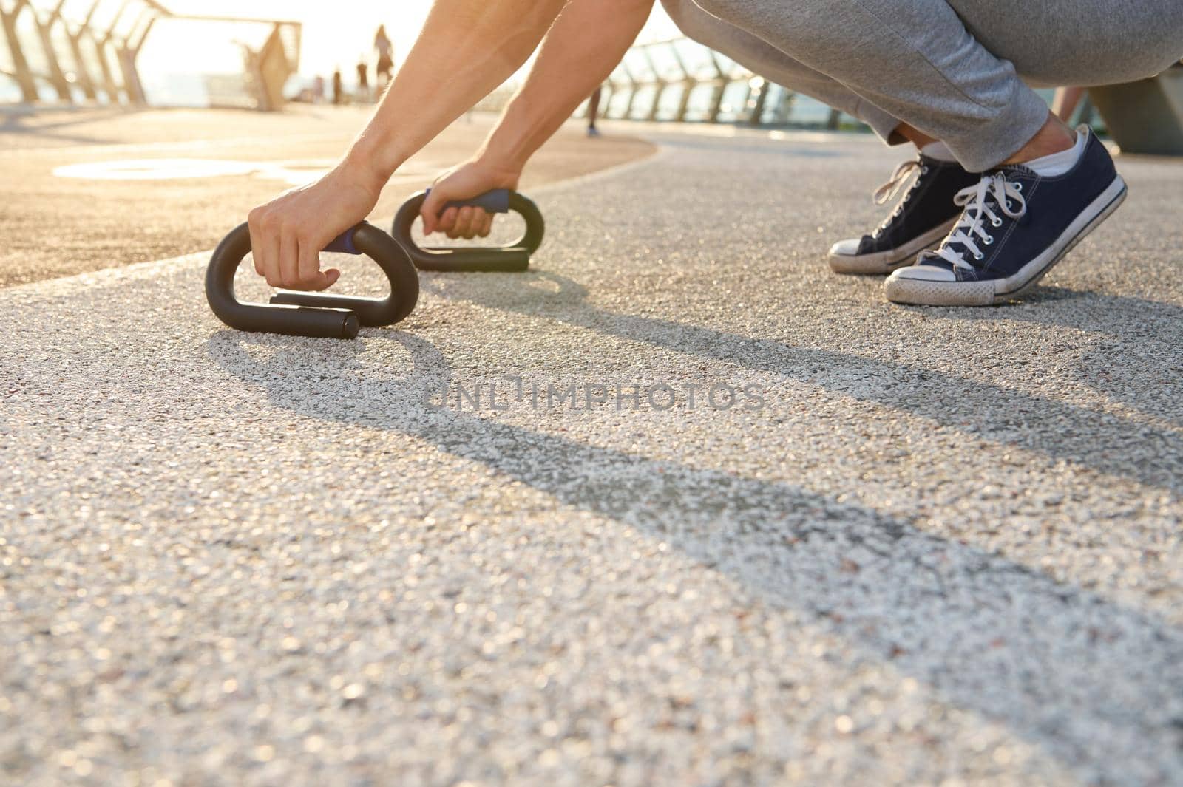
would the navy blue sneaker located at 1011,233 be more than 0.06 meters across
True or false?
True.
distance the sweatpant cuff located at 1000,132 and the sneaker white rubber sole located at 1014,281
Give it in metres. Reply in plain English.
Approximately 0.16 meters.
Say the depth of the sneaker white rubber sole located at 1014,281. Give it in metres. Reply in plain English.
About 1.56 meters.
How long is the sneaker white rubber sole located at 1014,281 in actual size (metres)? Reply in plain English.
Somewhere around 0.26 meters.
